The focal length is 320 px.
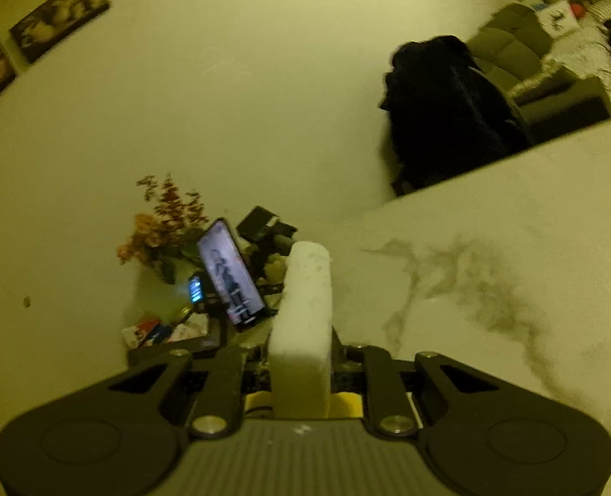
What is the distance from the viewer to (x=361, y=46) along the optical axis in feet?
3.706

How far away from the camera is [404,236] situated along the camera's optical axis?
15.33 inches

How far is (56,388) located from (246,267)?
774mm

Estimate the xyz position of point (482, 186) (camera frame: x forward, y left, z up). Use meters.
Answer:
(0.319, -0.201, 0.071)

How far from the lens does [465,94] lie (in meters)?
0.749

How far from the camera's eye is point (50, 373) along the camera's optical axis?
63.8 centimetres

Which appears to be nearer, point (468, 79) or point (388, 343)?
point (388, 343)

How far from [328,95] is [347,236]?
0.706m

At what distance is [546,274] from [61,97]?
1.188 metres

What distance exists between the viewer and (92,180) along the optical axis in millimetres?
744

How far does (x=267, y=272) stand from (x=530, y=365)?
64.6 centimetres

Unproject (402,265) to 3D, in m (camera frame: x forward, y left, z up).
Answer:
(0.343, -0.107, -0.019)

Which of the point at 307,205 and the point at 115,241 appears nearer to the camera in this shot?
the point at 115,241

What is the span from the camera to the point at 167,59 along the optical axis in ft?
2.773

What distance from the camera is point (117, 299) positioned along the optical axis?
2.451 ft

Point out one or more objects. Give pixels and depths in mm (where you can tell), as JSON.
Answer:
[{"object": "white sponge block", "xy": [306, 310]}, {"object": "stand", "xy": [261, 224], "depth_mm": 673}, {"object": "dark garment", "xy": [445, 114], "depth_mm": 819}]

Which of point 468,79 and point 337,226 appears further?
point 468,79

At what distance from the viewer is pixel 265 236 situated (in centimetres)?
66.4
